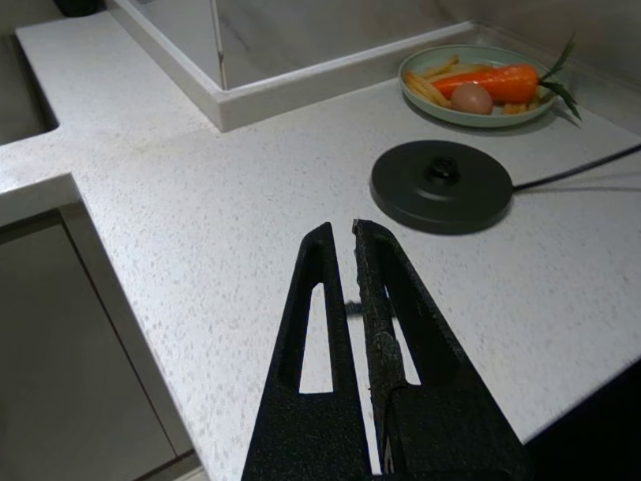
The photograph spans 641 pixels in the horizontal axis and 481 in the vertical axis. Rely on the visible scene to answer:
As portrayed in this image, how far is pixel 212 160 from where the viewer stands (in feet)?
1.856

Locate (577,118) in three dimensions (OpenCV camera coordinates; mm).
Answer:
(310, -148, 621)

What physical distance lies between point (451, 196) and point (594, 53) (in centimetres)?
31.4

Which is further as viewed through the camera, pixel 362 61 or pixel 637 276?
pixel 362 61

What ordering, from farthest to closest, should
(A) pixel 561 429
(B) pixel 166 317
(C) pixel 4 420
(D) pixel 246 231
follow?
(C) pixel 4 420
(D) pixel 246 231
(B) pixel 166 317
(A) pixel 561 429

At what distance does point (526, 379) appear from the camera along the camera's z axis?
36.9cm

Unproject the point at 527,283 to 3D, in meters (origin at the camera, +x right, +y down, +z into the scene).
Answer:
(0.176, 0.037, 0.435)

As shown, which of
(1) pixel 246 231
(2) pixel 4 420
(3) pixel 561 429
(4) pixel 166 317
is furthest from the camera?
(2) pixel 4 420

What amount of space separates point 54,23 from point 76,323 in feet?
1.734

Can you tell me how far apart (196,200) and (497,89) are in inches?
14.94

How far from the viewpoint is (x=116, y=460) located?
0.947 meters

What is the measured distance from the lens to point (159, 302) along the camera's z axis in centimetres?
42.1

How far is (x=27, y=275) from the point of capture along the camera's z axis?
2.017 ft

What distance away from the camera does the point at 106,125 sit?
0.623m

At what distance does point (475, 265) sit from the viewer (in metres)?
0.449

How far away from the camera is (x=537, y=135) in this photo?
1.959 feet

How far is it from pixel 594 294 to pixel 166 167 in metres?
0.440

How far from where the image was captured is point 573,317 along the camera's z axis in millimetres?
410

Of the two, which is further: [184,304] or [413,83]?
[413,83]

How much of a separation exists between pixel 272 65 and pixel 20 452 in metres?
0.718

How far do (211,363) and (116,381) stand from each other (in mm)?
524

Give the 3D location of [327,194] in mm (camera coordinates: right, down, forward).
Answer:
(7, -46, 522)

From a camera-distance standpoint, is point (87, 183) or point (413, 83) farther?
point (413, 83)
